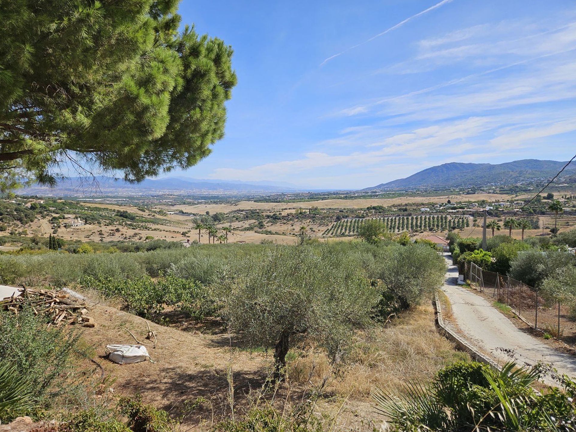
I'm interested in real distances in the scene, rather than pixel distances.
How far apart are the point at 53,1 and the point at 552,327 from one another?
17513 millimetres

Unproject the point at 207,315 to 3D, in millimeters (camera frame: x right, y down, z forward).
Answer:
(-3520, 4368, 13692)

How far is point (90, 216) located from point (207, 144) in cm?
7677

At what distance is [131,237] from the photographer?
59088 millimetres

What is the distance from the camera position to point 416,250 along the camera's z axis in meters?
17.6

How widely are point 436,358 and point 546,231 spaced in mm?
62996

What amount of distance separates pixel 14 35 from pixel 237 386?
7.13 m

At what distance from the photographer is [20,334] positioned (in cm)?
443

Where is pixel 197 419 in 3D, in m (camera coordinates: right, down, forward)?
(-1.61, 3.62, 5.58)

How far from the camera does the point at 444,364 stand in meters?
8.08

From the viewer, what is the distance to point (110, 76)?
204 inches

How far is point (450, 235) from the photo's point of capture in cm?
5791

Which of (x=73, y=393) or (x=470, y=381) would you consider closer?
(x=470, y=381)

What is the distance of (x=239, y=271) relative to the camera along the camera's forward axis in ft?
24.7

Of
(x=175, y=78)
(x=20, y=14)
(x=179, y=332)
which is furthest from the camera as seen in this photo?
(x=179, y=332)

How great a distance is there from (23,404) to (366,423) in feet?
13.7

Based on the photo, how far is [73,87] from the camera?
505 centimetres

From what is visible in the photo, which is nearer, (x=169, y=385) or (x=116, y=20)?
(x=116, y=20)

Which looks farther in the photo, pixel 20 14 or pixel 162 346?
pixel 162 346

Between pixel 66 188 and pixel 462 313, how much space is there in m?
18.2

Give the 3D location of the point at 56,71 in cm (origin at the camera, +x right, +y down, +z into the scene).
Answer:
(-347, -217, 471)

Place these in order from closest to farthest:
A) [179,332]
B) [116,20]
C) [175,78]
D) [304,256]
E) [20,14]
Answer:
[20,14] < [116,20] < [175,78] < [304,256] < [179,332]

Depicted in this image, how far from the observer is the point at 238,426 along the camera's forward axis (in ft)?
9.03
